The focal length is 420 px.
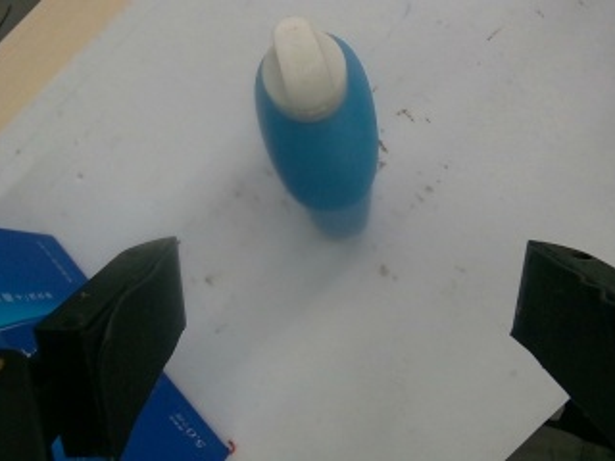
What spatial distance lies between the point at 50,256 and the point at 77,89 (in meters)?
0.159

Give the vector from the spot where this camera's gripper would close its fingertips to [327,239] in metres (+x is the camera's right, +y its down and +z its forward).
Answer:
(0.007, -0.001, 0.229)

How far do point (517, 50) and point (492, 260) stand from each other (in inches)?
6.81

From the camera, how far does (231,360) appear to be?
34.1cm

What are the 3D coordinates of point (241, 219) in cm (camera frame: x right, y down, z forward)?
(-5.6, -0.9, 35.3)

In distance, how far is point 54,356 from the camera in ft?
0.204

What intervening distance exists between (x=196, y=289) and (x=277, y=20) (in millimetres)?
246

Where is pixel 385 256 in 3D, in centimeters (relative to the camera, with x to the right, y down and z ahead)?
(6.2, 2.1, 33.5)

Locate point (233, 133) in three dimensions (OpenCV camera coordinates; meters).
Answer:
(-0.064, -0.084, 0.362)

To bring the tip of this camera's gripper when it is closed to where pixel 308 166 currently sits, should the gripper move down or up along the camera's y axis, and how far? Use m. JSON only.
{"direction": "up", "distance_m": 0.035}

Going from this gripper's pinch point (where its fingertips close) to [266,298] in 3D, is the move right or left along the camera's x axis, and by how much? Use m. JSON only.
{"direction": "left", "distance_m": 0.043}

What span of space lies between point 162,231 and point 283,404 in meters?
0.177

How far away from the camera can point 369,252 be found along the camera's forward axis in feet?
1.105

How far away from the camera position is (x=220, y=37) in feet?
1.225

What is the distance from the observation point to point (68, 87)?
0.387 meters

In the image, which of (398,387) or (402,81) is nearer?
(398,387)

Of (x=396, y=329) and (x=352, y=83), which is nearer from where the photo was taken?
(x=352, y=83)

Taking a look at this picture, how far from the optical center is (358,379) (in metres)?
0.328

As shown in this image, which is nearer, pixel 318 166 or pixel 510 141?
pixel 318 166

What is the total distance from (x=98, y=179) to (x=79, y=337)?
0.353 meters

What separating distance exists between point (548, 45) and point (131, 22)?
0.366 metres

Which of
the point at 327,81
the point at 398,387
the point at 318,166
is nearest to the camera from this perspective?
the point at 327,81

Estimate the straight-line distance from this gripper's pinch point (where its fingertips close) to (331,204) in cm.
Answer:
8.3

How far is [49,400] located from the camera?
0.203 feet

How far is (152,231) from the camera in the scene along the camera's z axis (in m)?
0.361

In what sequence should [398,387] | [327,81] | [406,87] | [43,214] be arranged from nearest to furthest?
1. [327,81]
2. [398,387]
3. [406,87]
4. [43,214]

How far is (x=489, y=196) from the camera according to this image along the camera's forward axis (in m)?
0.330
